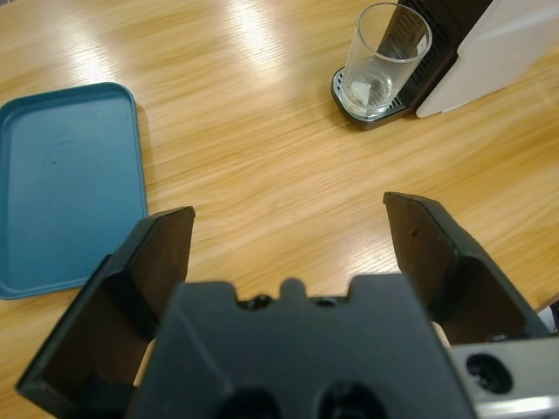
(1) Give the range difference of point column 322, row 14 relative to point column 16, row 353.
Solution: 13.7 cm
(2) What's the depth to the drip tray near column 370, row 122?
Solution: 31.6 cm
(3) Point column 261, row 171 and the coffee machine near column 489, row 51: distance?
Solution: 26.1 cm
